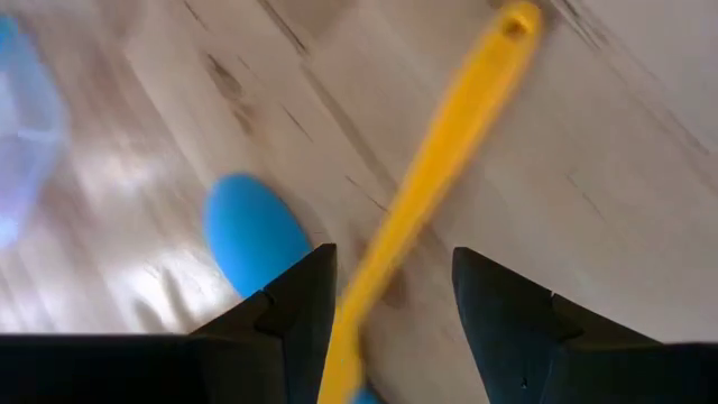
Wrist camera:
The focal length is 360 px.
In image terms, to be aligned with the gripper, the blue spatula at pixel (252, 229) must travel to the right.
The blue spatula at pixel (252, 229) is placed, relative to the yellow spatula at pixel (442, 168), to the left in this shot.
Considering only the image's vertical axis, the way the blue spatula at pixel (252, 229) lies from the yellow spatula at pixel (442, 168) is down.
